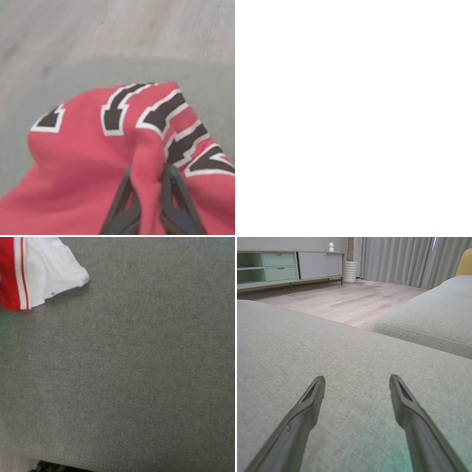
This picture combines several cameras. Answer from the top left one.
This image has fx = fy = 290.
whether point <59, 5> is farther from the viewer than point <181, 47>
Answer yes or no.
=> yes
whether point <52, 49> is farther from the viewer than point <11, 27>
Answer yes or no.
=> no
whether point <16, 16> is farther from the viewer than point <227, 17>
Answer yes or no.
=> yes
